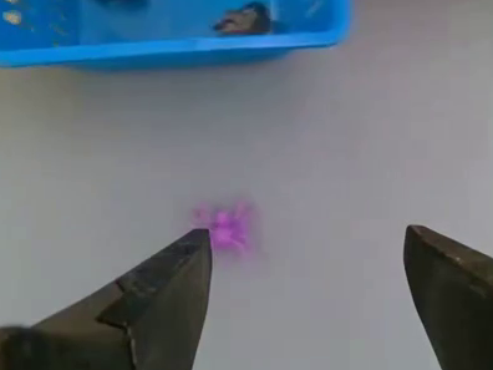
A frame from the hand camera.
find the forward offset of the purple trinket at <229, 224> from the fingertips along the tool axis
2.4 in
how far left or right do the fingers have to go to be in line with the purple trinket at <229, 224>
left by 1.1 in
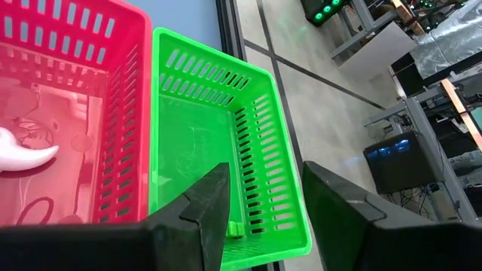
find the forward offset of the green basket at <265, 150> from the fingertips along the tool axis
3.9 in
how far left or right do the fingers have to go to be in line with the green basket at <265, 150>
right by 0.5 in
